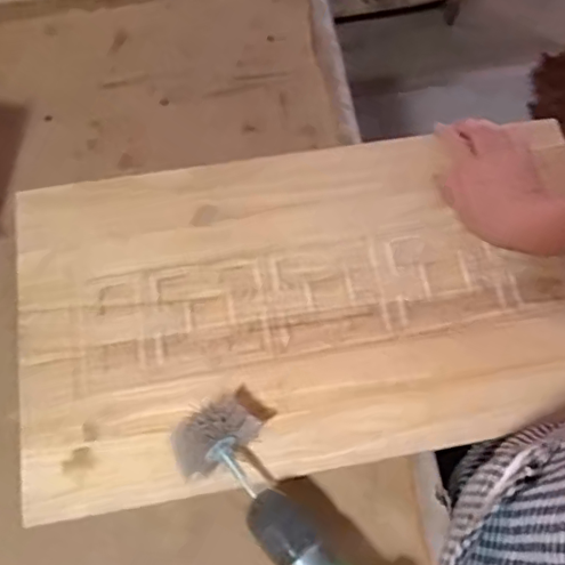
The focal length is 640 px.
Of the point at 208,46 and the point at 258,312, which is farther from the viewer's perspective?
the point at 208,46

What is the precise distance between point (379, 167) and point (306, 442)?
29.4 centimetres

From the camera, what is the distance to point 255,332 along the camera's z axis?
1.985 ft

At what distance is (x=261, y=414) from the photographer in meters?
0.575

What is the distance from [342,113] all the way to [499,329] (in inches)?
11.99

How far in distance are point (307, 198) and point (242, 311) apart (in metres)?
0.136

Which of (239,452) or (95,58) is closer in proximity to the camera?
(239,452)

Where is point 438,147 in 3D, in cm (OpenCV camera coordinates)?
(16.5, -14.1, 66.3)

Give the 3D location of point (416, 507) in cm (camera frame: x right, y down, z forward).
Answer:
(11.8, 19.9, 55.1)

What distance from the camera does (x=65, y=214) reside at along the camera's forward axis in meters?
0.648

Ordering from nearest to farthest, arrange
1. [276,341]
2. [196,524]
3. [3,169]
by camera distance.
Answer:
[196,524] → [276,341] → [3,169]

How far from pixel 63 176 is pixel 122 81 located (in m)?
0.122

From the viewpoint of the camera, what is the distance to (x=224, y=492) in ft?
1.798

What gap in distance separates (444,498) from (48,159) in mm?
528

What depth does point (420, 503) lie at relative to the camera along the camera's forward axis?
55.2cm

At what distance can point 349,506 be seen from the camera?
21.60 inches

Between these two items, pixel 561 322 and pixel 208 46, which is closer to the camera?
pixel 561 322

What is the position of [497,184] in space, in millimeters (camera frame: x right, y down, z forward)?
(212, -97, 616)

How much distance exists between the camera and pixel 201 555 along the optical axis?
537mm

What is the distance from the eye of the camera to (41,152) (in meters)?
0.703

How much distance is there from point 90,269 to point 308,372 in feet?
0.757

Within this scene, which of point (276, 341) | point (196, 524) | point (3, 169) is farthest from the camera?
point (3, 169)

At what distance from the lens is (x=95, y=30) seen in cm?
72.9
